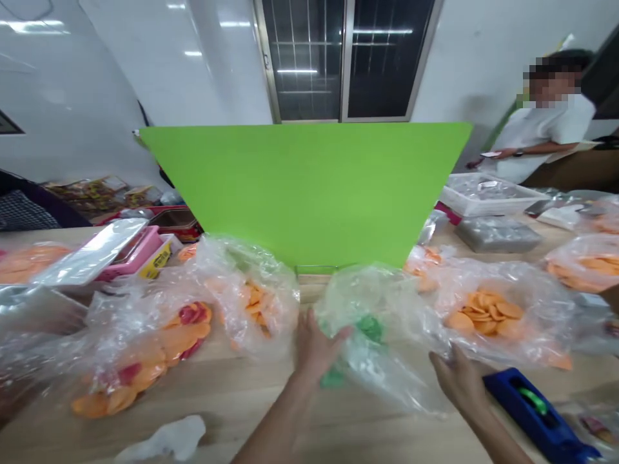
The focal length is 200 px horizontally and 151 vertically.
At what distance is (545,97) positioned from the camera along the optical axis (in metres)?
0.98

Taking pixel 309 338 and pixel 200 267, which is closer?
pixel 309 338

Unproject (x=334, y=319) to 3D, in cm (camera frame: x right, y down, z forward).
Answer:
(5.3, 24.1, 42.1)

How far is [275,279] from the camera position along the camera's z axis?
54.0 cm

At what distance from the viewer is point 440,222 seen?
2.858 ft

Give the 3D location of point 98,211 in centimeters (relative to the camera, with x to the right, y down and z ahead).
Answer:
(-215.8, -28.2, 225.3)

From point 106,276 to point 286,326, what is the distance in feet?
2.24

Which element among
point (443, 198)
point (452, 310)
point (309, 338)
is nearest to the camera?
point (309, 338)

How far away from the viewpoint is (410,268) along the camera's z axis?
2.176 feet

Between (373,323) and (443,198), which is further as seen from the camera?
(443,198)

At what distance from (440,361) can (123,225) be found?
1155 millimetres

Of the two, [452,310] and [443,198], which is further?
[443,198]

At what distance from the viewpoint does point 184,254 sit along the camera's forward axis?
0.78 meters

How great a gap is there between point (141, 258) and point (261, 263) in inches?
19.20

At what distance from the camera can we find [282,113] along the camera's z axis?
1.61m

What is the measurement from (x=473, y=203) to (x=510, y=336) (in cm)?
65.7

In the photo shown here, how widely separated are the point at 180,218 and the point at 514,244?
4.957 ft

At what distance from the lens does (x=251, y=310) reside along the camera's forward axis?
1.991ft

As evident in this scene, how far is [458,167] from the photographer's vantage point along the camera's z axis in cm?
170.6

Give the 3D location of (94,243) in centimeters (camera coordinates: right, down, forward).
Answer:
(-77.4, 5.7, 79.5)

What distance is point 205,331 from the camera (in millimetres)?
592

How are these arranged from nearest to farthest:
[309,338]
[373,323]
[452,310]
[309,338], [452,310], [373,323]

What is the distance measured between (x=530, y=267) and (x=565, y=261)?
306mm
